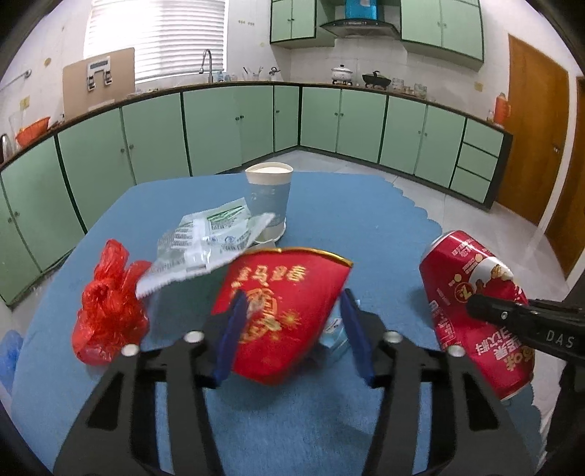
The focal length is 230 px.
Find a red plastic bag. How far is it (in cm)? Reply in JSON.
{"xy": [108, 304], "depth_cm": 12.0}
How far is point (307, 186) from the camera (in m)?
0.380
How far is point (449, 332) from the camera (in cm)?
14.6
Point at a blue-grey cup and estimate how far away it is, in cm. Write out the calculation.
Pixel: (269, 198)
Endpoints: (246, 200), (286, 205)
Size in the image = sqrt((286 - 246)**2 + (205 - 200)**2) = 40 px
Physical size ~ 4.3 cm
Distance from the camera = focal length * physical size / size in the image = 230 * 4.3 / 40 = 24.7 cm
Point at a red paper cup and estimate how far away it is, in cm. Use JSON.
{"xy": [282, 311], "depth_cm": 11.4}
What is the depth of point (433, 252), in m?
0.163
